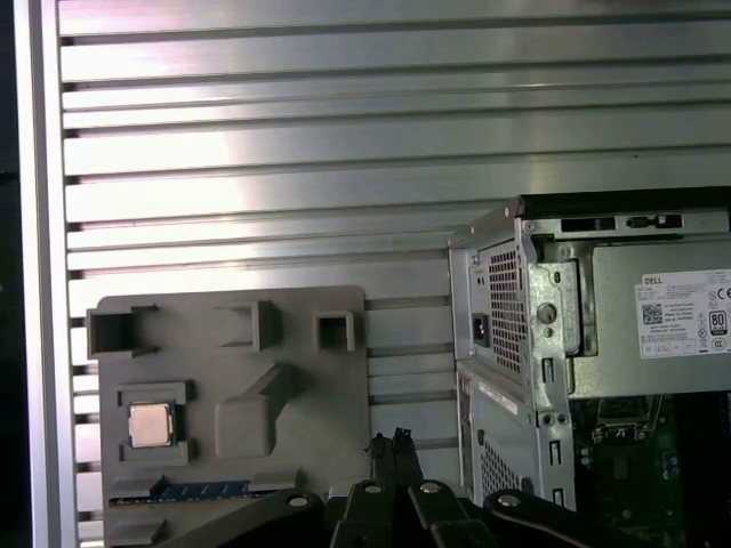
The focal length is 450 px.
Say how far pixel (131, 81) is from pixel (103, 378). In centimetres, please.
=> 25.1 cm
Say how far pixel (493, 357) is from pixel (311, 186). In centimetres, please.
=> 20.2 cm
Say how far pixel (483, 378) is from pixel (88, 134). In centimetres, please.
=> 37.5 cm
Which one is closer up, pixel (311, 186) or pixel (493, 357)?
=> Pixel (493, 357)
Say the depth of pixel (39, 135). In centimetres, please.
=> 37.8 cm
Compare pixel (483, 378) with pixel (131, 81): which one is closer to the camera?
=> Pixel (483, 378)
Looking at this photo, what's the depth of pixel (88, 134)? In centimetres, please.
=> 38.0 cm
